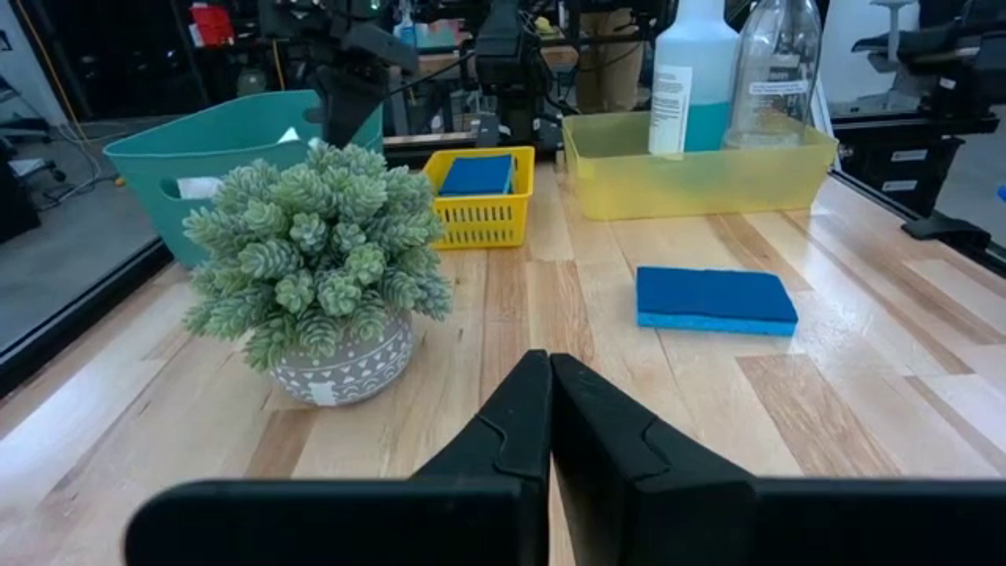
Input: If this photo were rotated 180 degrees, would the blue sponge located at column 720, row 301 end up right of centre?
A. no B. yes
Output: A.
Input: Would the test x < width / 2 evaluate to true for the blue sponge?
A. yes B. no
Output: B.
